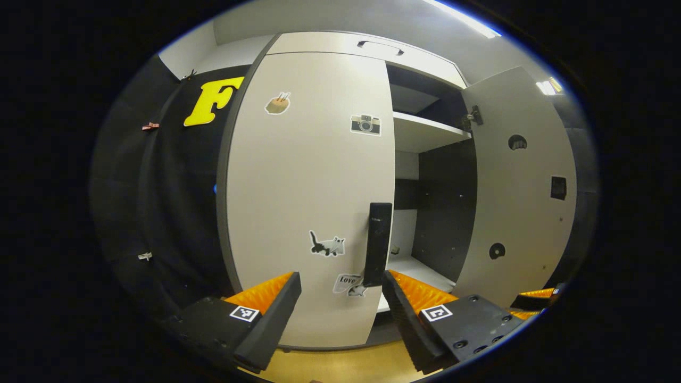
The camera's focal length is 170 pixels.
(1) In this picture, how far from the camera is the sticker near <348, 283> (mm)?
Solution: Maybe 248 millimeters.
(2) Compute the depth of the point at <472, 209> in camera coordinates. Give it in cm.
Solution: I'd estimate 32.9 centimeters.
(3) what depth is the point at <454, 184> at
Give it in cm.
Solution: I'd say 40.0 centimeters.
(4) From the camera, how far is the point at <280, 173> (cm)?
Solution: 22.5 centimeters, roughly.
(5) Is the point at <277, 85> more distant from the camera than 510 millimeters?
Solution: No
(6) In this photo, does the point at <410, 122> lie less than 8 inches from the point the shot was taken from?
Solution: No
